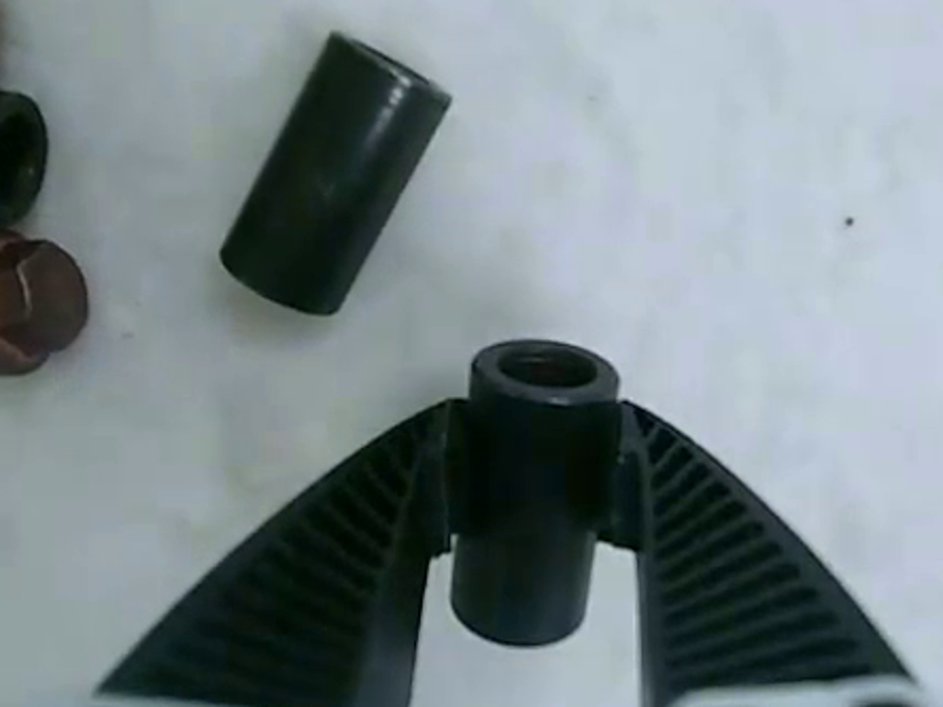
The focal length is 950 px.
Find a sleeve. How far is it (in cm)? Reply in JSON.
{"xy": [527, 538], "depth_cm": 11.9}
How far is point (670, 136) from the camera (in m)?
0.137
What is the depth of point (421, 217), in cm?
13.9
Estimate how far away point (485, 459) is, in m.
0.118
